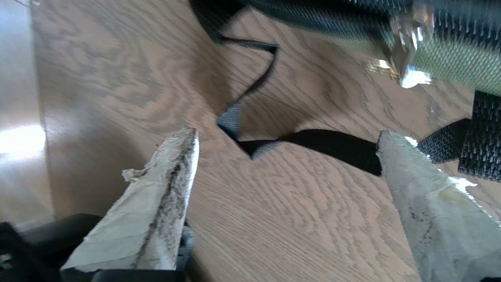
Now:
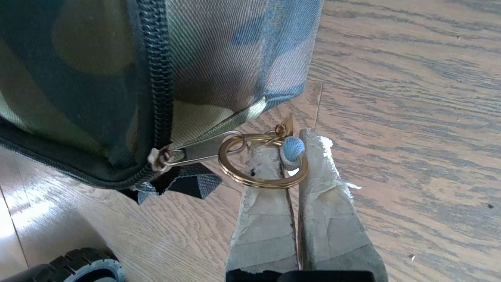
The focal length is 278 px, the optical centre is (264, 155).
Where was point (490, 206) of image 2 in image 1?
out of view
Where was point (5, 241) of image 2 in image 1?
[31, 178]
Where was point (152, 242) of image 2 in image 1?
[254, 218]
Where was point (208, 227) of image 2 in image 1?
[361, 217]
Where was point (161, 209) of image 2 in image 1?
[289, 182]
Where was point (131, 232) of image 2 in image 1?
[224, 201]
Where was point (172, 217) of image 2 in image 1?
[304, 195]
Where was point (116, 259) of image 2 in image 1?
[187, 227]
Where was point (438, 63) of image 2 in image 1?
out of view
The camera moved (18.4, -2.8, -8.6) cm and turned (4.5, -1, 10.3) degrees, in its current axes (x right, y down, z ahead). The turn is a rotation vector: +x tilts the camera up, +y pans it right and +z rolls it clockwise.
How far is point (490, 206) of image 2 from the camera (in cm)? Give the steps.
Same point in image 1: out of view, so can't triangulate
Depth by eye ≈ 19.8 cm
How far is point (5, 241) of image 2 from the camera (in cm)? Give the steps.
Same point in image 1: (31, 178)
Lens distortion: small
Corrected for the turn = (31, 178) rotated by (-4.5, 1, -10.3) degrees = (45, 241)
Parallax in x = 45 − 5 = 40 px
Pixels from centre = 45 − 264 = -219 px
Depth = (focal length × move right − pixels from centre × move ahead) ÷ parallax = (278 × 18.4 − (-219) × (-8.6)) ÷ 40 = (5115.2 − 1883.4) ÷ 40 = 3231.8 ÷ 40 = 80.8 cm
